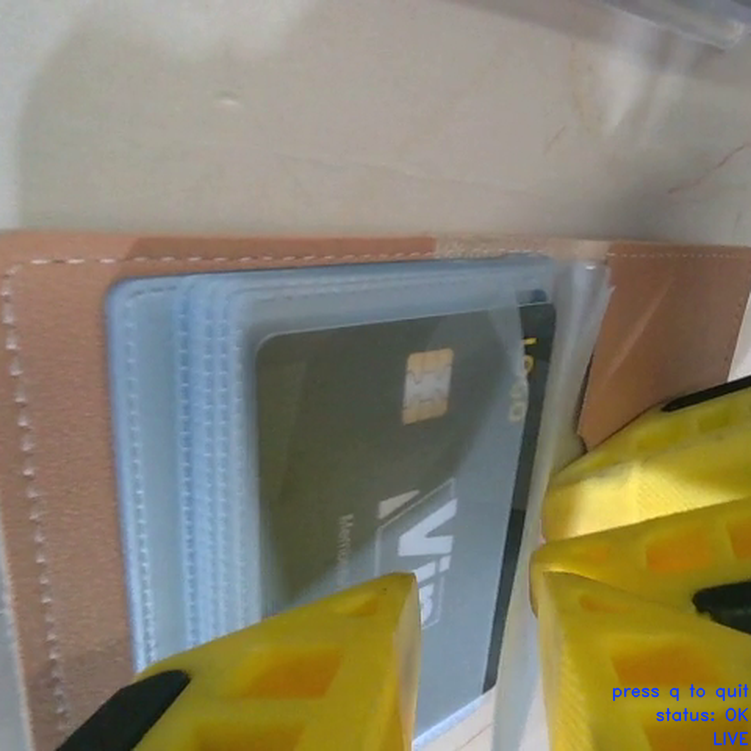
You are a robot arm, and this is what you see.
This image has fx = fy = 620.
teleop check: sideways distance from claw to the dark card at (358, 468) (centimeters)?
Close to 1.7 centimetres left.
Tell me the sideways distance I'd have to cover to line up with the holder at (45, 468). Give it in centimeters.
Best guess: 4.9 centimetres left.
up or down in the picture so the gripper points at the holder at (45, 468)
It's up.
